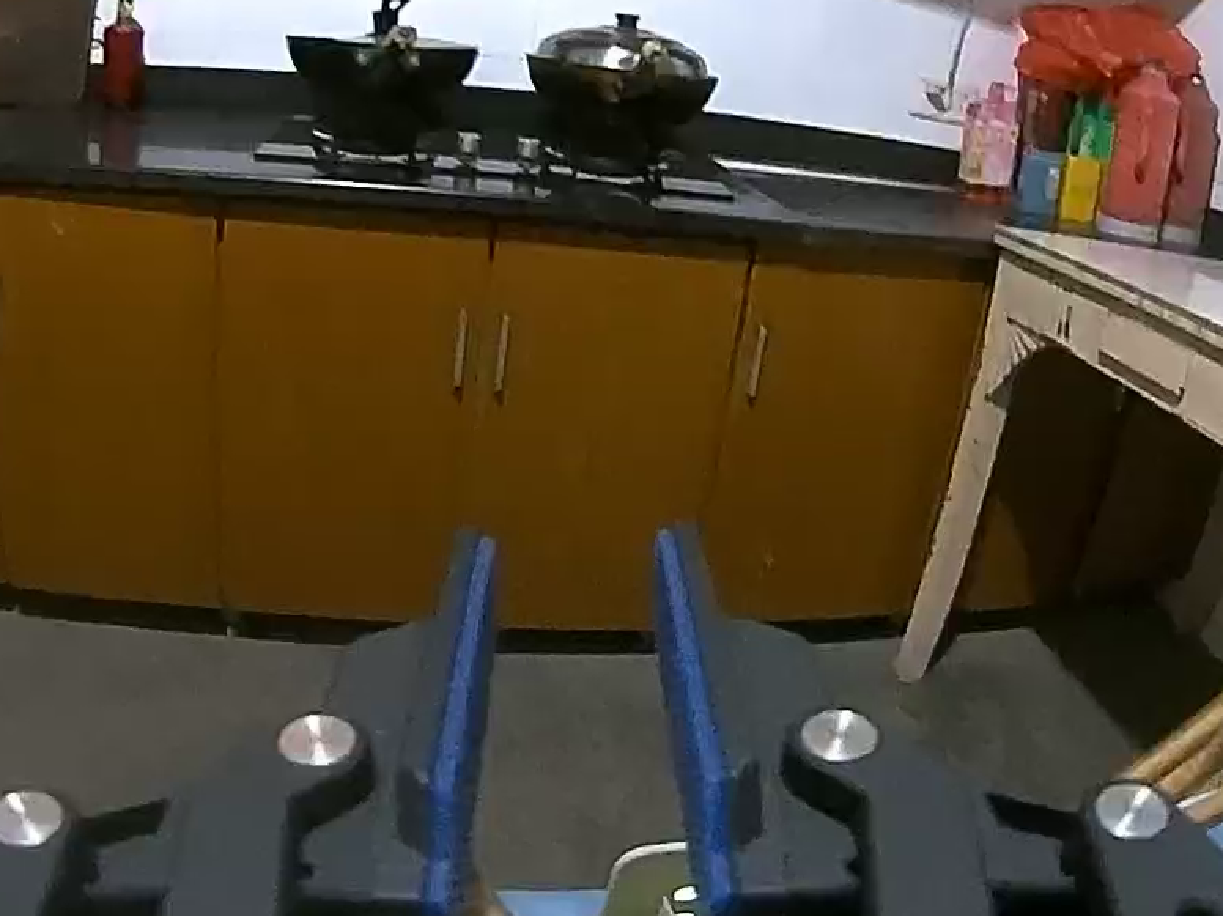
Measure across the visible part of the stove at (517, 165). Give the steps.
Physical size ~ 79.3 cm
Endpoints: (259, 147), (728, 180)
Size in pixels = sqrt((728 - 259)**2 + (180 - 147)**2) = 470 px
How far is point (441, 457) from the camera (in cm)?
144.2
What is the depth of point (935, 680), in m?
1.596
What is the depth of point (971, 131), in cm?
195.8
